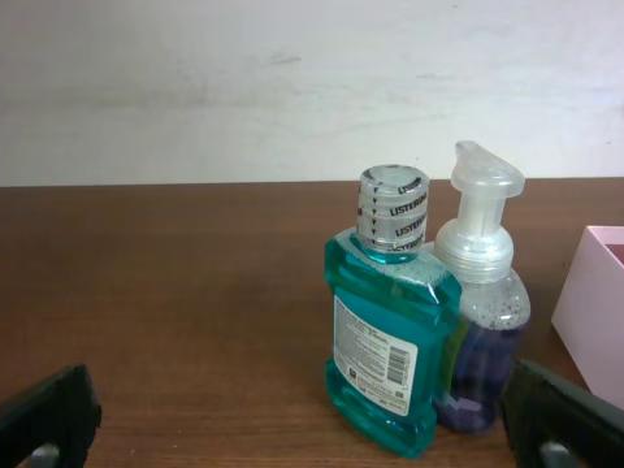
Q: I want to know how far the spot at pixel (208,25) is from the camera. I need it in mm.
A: 537 mm.
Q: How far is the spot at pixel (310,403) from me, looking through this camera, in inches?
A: 11.4 in.
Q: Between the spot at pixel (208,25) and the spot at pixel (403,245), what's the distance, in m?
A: 0.470 m.
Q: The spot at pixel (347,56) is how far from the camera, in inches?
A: 21.8 in.
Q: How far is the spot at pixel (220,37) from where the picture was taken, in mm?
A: 544 mm.
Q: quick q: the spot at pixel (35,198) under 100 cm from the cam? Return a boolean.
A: True
